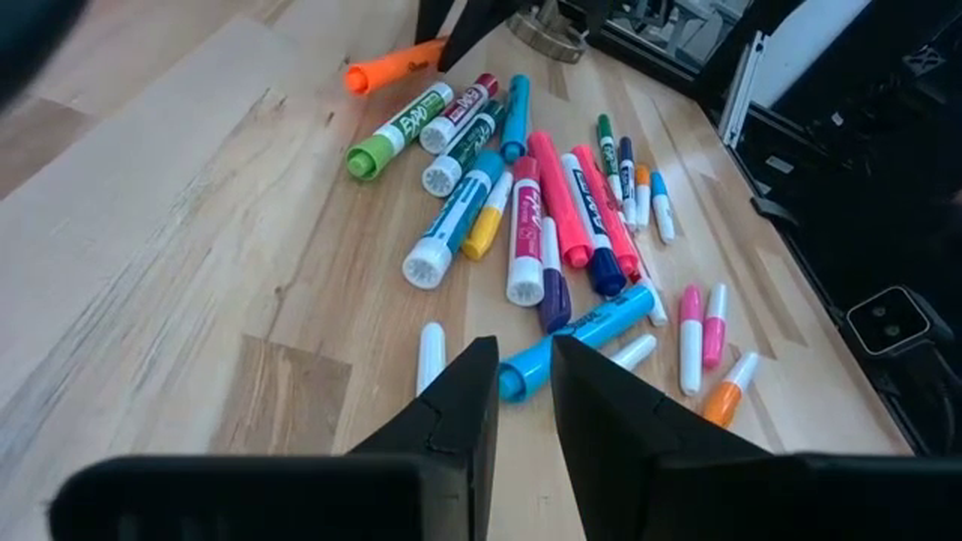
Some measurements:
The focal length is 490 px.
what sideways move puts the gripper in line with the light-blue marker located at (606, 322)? Right by 2.0 inches
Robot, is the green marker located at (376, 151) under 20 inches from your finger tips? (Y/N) Y
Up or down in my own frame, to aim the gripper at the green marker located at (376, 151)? Up
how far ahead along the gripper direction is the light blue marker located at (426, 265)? 4.3 inches
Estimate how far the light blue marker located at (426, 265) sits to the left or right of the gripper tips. Left by 1.4 inches
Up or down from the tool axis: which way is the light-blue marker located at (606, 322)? Down
